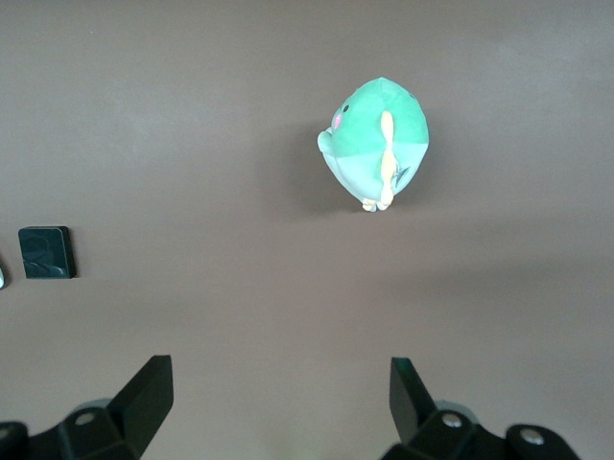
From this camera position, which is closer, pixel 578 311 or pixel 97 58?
pixel 97 58

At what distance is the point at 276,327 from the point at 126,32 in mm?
494

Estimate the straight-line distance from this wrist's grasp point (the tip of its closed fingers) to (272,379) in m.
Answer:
0.502

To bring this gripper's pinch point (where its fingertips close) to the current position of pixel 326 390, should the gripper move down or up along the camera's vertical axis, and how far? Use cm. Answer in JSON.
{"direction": "down", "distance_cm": 21.0}

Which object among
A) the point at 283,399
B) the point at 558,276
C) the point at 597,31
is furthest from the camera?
the point at 283,399

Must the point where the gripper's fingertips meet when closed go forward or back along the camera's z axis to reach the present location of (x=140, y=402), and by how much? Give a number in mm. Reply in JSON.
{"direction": "back", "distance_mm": 42}

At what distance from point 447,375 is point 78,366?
2.060ft

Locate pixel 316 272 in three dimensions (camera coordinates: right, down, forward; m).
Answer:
(0.010, 0.065, 0.584)

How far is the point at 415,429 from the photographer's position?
0.117 m

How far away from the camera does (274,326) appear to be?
60.5 cm

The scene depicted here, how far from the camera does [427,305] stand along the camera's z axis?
0.589m

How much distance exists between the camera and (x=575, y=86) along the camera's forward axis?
20.34 inches

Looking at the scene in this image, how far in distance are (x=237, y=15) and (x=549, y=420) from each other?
0.808m

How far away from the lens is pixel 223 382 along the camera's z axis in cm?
63.0

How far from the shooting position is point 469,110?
528 millimetres

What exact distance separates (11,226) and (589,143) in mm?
891

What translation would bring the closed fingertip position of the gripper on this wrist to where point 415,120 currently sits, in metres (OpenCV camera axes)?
(0.118, -0.171, 0.208)

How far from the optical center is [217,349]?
618 mm

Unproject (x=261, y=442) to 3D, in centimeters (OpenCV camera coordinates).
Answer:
(-8.5, 37.3, 65.1)

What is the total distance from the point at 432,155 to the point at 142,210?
44.7 cm

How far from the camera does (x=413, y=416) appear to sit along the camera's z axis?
117mm

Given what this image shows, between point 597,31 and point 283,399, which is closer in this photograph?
point 597,31

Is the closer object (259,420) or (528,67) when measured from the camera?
(528,67)

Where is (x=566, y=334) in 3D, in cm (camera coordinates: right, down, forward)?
(41.3, 16.6, 59.0)

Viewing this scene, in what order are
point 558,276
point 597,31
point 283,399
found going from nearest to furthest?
point 597,31 → point 558,276 → point 283,399

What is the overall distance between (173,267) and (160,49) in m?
0.325

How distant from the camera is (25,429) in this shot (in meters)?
0.138
